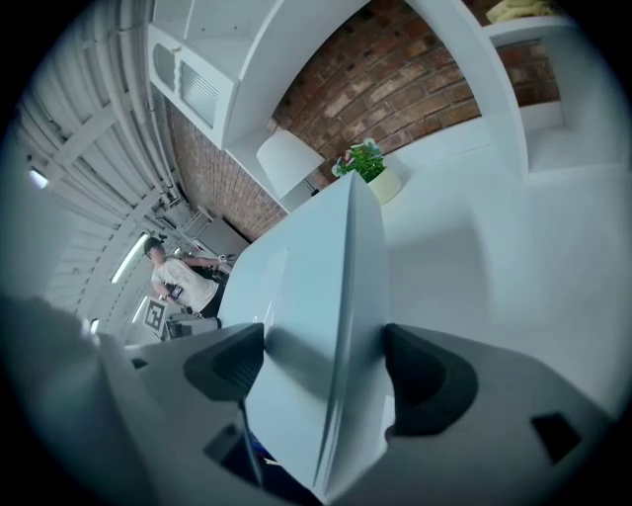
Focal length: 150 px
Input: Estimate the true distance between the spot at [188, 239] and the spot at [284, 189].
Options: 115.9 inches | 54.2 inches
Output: 115.9 inches
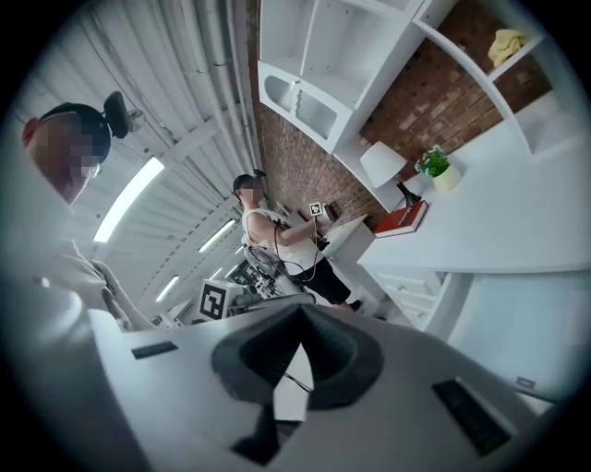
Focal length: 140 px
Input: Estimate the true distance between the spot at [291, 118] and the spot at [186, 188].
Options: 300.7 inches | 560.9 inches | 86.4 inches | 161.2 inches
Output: 86.4 inches
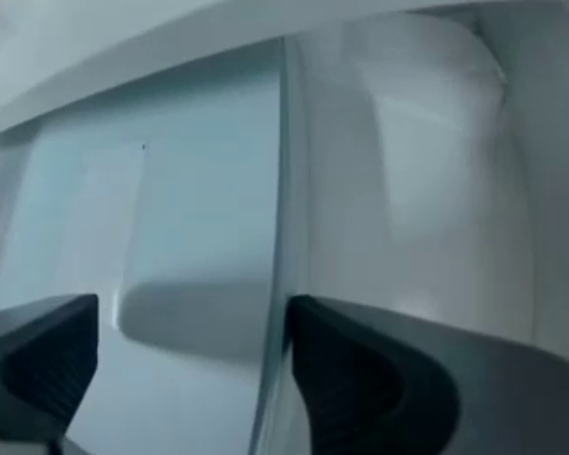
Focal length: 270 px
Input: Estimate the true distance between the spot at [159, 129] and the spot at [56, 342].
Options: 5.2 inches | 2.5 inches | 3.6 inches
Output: 3.6 inches
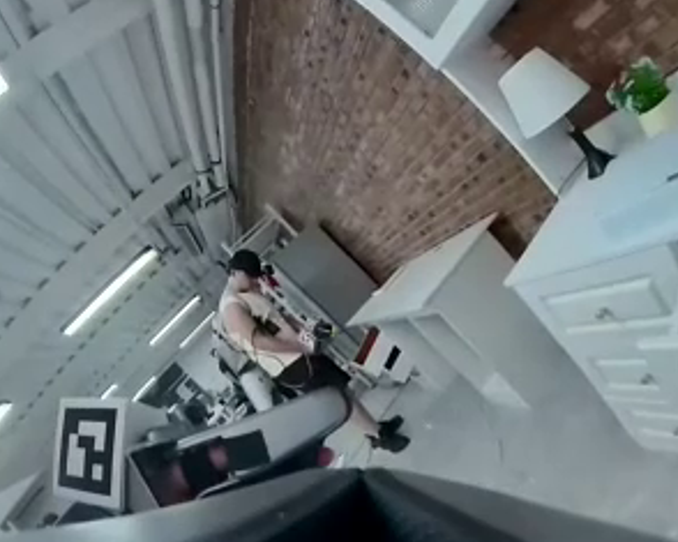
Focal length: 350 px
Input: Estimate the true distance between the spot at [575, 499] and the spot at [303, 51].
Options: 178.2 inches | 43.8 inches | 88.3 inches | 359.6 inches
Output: 88.3 inches
